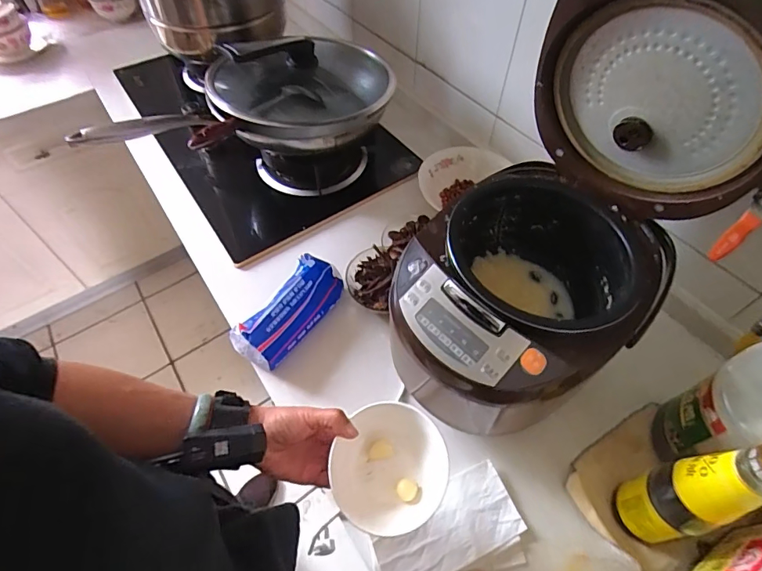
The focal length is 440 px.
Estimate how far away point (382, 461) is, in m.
0.426
